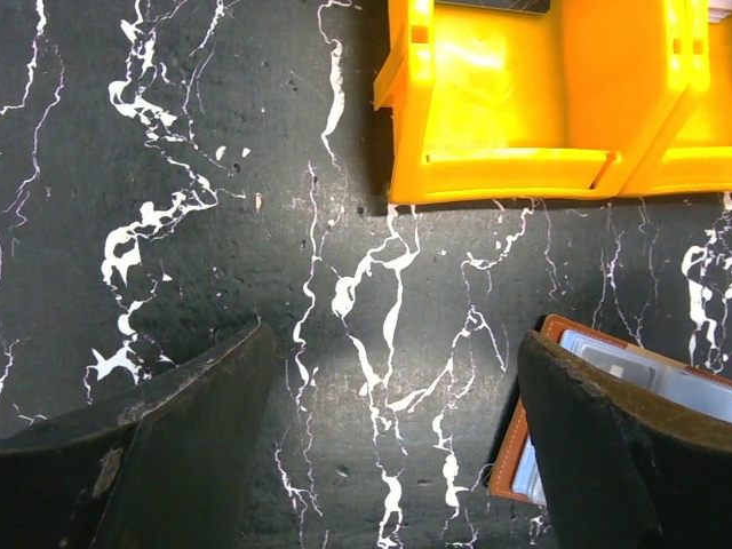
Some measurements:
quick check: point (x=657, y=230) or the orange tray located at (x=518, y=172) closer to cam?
The orange tray located at (x=518, y=172).
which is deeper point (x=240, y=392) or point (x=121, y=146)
Point (x=121, y=146).
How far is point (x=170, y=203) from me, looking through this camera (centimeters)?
24 cm.
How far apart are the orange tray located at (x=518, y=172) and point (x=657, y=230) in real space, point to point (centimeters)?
12 cm.
